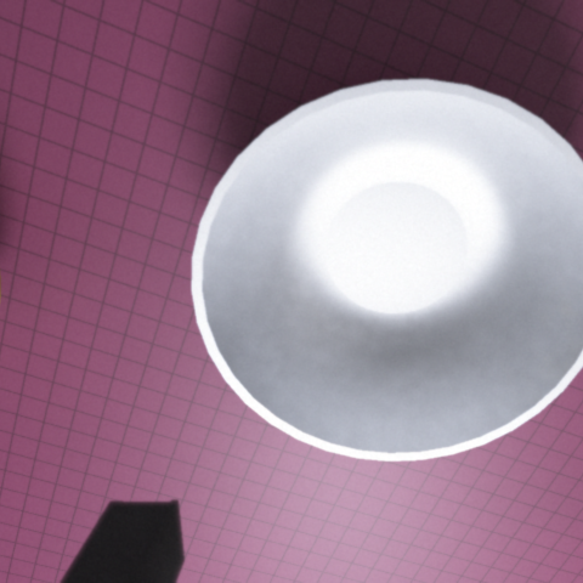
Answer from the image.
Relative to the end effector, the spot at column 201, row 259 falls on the left.
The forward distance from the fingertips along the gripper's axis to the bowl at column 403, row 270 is 139 mm.
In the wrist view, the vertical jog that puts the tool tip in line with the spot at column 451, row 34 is 90 mm up.
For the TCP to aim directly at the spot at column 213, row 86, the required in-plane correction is 62 mm left and 74 mm up.
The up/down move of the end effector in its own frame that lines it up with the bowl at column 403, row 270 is 7 mm up.
